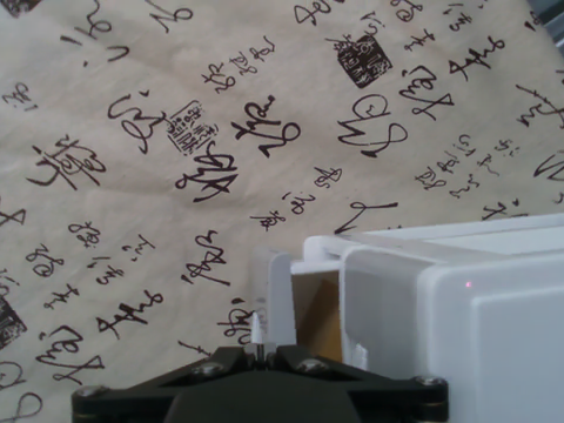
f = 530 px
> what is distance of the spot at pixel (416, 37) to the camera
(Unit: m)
That's 0.381 meters.
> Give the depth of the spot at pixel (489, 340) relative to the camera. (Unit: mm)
178 millimeters.
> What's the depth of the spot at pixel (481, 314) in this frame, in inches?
7.0 inches or so.
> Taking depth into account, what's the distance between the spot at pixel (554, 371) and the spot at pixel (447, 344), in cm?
Roughly 3.9 centimeters in a straight line.
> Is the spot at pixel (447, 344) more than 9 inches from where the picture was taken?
no
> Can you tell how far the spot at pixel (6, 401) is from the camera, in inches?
Somewhere near 13.2 inches.
